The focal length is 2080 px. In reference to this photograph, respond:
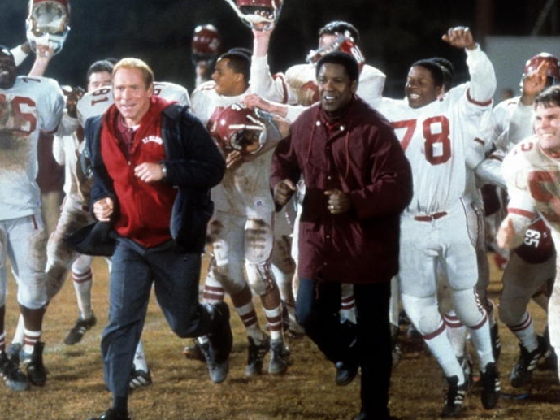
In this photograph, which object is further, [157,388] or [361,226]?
[157,388]

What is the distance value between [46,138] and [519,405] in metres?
8.78

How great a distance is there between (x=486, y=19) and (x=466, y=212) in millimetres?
24966

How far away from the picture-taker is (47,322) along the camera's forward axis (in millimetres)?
18095

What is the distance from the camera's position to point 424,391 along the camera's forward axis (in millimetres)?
13122

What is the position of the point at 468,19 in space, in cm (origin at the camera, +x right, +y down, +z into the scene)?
(416, -420, 4583)

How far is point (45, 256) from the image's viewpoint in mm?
13619

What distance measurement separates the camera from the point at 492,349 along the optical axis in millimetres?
13782

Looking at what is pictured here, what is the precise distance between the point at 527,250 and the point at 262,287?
1.96 m

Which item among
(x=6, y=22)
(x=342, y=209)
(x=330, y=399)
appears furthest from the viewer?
(x=6, y=22)

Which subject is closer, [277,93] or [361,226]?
[361,226]

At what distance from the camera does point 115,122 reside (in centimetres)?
1110

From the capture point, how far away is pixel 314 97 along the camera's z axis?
14.6 m

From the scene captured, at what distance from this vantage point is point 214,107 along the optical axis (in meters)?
13.9

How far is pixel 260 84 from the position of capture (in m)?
13.3

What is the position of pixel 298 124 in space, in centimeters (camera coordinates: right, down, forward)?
(10, -47, 1135)

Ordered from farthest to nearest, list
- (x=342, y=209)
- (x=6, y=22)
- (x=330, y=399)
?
1. (x=6, y=22)
2. (x=330, y=399)
3. (x=342, y=209)

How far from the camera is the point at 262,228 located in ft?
45.7

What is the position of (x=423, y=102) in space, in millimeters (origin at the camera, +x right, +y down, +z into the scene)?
(833, -625, 12086)

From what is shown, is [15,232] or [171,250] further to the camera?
[15,232]

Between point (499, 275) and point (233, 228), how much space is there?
968 cm

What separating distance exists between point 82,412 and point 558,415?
9.06ft

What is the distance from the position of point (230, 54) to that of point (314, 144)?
9.72ft
